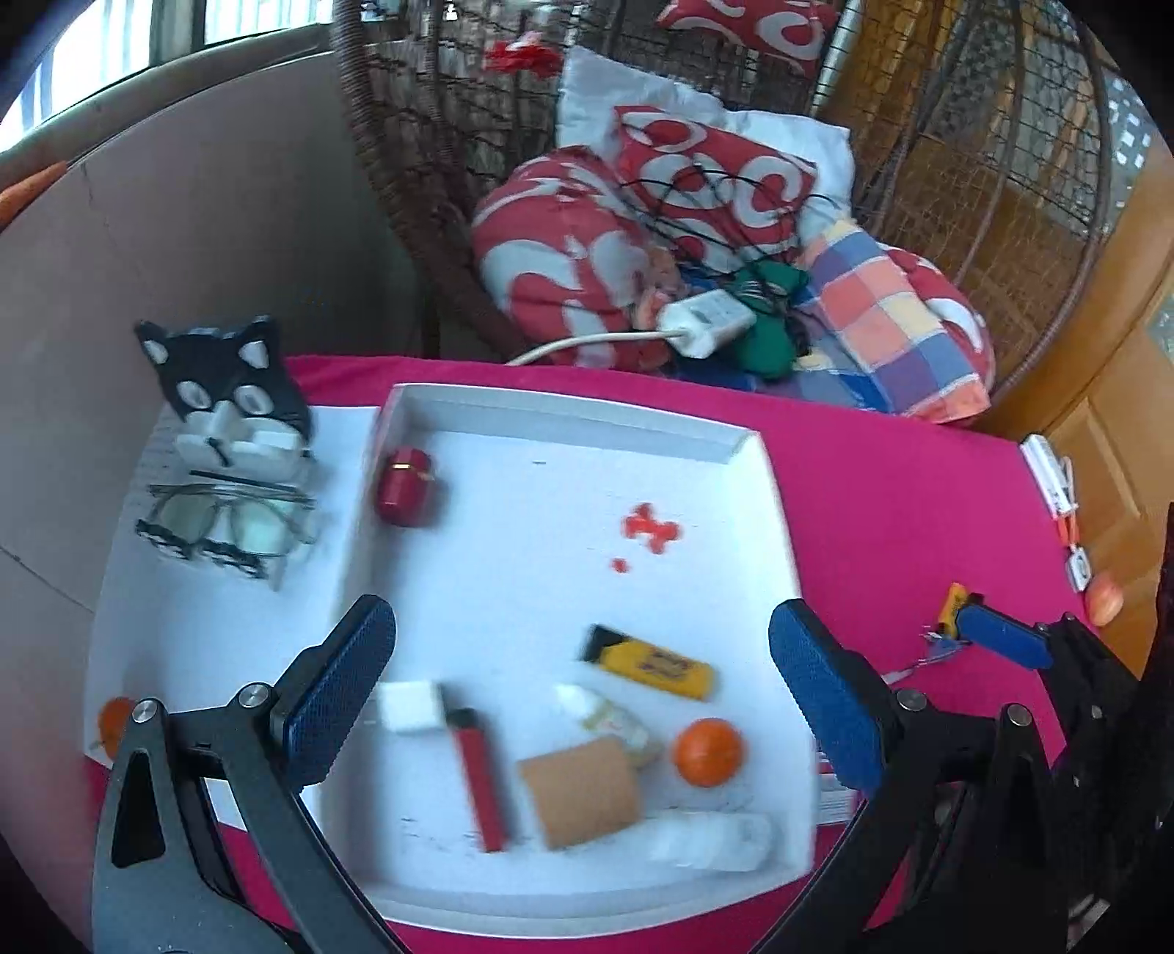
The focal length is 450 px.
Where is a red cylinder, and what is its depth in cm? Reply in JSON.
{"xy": [404, 486], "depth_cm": 25.1}
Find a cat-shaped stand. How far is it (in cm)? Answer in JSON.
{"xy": [228, 397], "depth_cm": 20.8}
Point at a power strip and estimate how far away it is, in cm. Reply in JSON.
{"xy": [705, 320], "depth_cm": 38.7}
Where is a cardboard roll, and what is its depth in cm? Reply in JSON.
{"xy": [584, 793], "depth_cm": 16.5}
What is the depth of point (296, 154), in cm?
35.8
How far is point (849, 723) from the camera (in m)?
0.07
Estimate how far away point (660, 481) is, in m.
0.32
